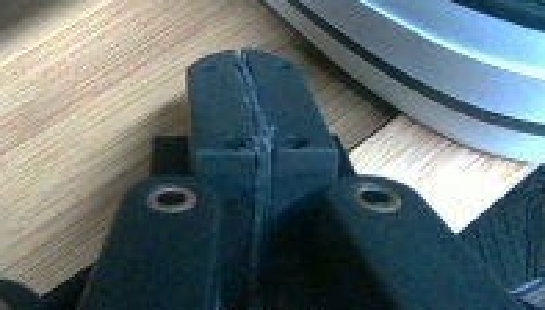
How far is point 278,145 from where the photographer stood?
0.266ft

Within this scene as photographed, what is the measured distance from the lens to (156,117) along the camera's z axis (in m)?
0.12

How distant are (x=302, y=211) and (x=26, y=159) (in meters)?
0.06

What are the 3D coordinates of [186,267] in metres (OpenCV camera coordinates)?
(-0.009, 0.012, 0.063)

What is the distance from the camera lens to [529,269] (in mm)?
229

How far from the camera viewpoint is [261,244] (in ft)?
0.27

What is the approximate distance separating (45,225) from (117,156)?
18mm

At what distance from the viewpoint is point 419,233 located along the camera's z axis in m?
0.07

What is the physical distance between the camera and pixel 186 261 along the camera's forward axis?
64 millimetres

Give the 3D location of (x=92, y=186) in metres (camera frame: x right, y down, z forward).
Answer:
(-0.033, 0.006, 0.109)

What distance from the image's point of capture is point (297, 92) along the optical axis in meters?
0.09

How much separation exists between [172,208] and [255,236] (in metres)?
0.01

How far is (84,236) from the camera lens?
10.5 centimetres

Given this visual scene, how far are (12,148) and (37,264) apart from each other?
0.082ft

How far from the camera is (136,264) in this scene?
6.3cm

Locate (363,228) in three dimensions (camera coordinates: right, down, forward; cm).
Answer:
(1.0, 0.8, 7.0)
